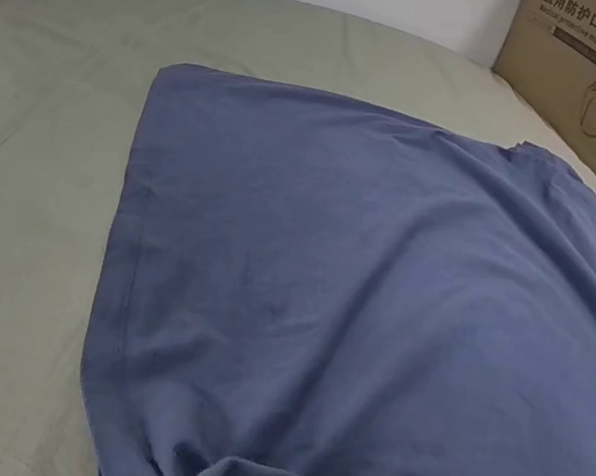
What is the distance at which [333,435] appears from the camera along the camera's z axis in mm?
175

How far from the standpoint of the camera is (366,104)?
47.2cm

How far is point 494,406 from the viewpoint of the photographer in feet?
0.72

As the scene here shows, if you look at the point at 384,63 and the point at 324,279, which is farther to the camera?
the point at 384,63

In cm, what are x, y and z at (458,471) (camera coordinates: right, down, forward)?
(8.9, 11.2, 18.2)

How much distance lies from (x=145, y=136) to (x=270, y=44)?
14.01 inches

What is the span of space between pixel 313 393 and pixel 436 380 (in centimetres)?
7.8

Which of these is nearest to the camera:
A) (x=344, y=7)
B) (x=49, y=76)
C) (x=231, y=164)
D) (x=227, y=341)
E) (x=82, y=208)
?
(x=227, y=341)

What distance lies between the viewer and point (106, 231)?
0.760ft

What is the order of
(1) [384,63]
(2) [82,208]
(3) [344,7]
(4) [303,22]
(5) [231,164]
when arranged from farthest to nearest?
(3) [344,7]
(4) [303,22]
(1) [384,63]
(5) [231,164]
(2) [82,208]

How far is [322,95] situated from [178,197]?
0.809ft

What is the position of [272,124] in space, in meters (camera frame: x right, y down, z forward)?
(-0.020, -0.107, 0.383)

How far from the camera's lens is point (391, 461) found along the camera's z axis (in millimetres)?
175

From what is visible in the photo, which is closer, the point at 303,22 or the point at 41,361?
the point at 41,361

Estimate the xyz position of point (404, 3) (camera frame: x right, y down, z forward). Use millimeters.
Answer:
(317, -638, 1021)

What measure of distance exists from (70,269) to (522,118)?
34.33 inches

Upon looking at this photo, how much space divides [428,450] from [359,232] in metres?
0.16

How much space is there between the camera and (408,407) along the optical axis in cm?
20.1

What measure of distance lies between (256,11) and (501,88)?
60.8 centimetres

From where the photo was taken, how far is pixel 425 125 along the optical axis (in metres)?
0.48

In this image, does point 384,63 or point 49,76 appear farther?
point 384,63

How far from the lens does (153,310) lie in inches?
7.78

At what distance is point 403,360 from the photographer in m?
0.22
